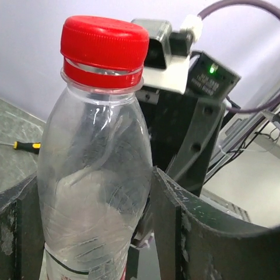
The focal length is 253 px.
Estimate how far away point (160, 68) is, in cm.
23.6
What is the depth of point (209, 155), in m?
0.226
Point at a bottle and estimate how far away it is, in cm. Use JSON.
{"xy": [97, 158], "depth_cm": 10.6}
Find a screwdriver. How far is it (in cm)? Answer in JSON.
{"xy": [3, 144], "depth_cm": 59.2}
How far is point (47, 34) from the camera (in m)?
0.668
